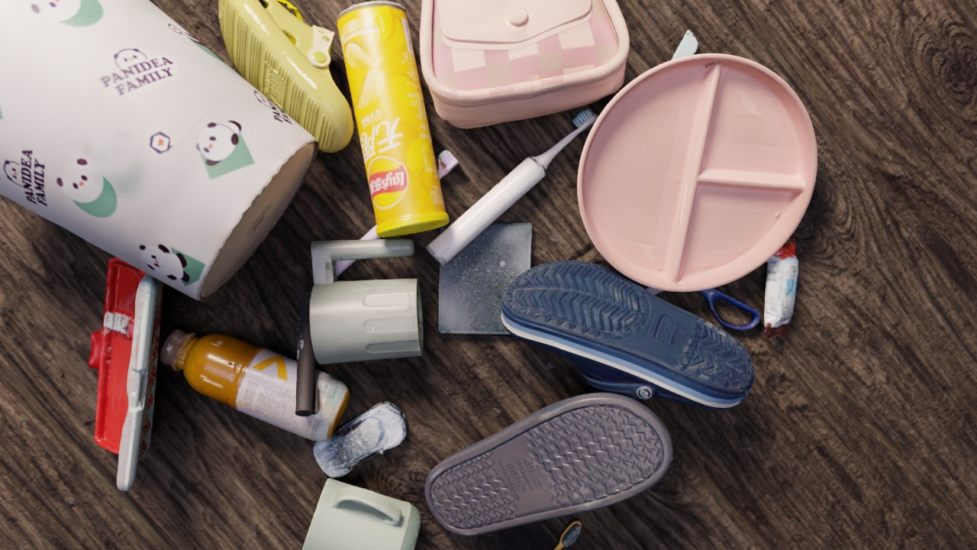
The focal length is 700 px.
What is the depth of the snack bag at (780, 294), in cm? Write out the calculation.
Edge pixels: (789, 239), (780, 337)
Actual span across the line of sight ≈ 10.0 cm
Span in the image = √((789 − 780)² + (337 − 239)²) = 98 px
Distance from the camera = focal length × actual span ÷ span in the image = 700 × 10.0 ÷ 98 = 71.4 cm
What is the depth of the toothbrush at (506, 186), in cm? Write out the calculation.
Edge pixels: (433, 257), (594, 115)
Actual span across the line of sight ≈ 21.7 cm
Span in the image = √((594 − 433)² + (257 − 115)²) = 215 px
Distance from the camera = focal length × actual span ÷ span in the image = 700 × 21.7 ÷ 215 = 70.7 cm
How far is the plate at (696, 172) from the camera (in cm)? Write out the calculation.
Edge pixels: (578, 172), (817, 172)
Actual span across the line of sight ≈ 23.1 cm
Span in the image = 817 − 578 = 239 px
Distance from the camera = focal length × actual span ÷ span in the image = 700 × 23.1 ÷ 239 = 67.7 cm
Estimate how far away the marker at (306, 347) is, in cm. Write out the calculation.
Edge pixels: (309, 293), (305, 416)
Actual span across the line of sight ≈ 12.4 cm
Span in the image = √((309 − 305)² + (416 − 293)²) = 123 px
Distance from the camera = focal length × actual span ÷ span in the image = 700 × 12.4 ÷ 123 = 70.6 cm
